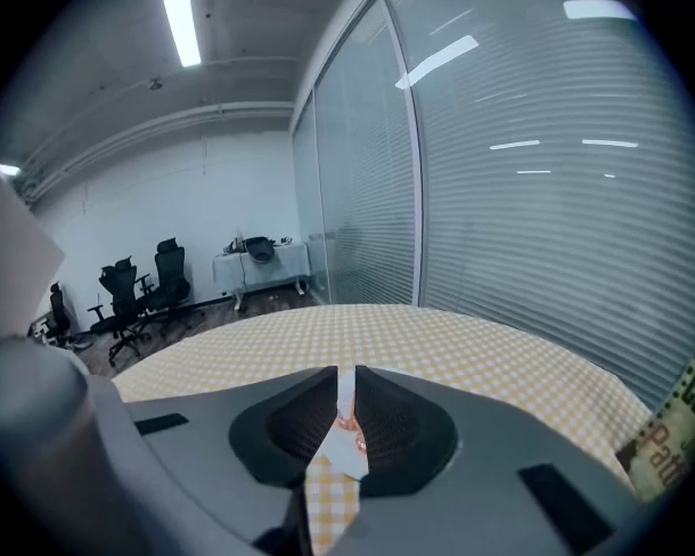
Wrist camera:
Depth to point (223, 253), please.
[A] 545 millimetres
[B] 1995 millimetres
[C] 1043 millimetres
[B]
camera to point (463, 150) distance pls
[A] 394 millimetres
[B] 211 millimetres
[A]
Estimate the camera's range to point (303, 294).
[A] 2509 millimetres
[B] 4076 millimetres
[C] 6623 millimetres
[A]
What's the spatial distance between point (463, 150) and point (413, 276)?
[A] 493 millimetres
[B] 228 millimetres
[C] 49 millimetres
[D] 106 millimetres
[A]
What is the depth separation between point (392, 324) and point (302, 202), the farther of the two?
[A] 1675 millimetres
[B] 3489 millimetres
[A]
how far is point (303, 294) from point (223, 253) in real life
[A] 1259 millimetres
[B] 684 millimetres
[A]
